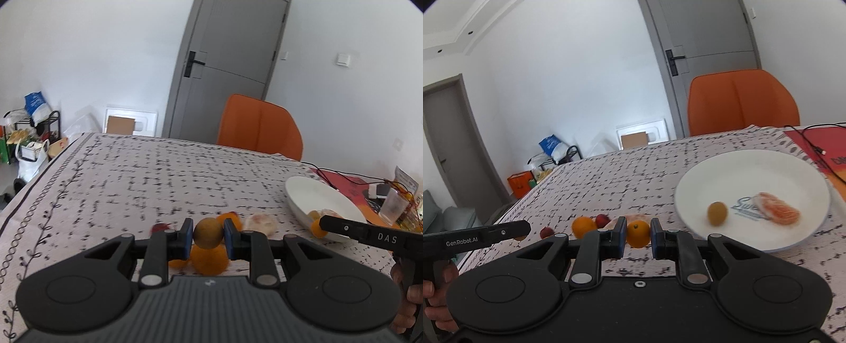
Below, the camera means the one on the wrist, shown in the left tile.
- range the white plate at (321, 196) to the orange chair at (260, 126): 55.7 cm
- the white plate at (321, 196) depth (from camera): 40.4 cm
- the spot at (68, 146) camera range: 35.9 cm
- the orange chair at (260, 126) camera depth: 88.5 cm
- the spot at (233, 105) or the spot at (191, 119) in front: the spot at (233, 105)
- which nearer the spot at (264, 64) or the small brownish round fruit at (208, 232): the small brownish round fruit at (208, 232)
- est. distance the spot at (191, 119) to the spot at (264, 64): 87.5 cm
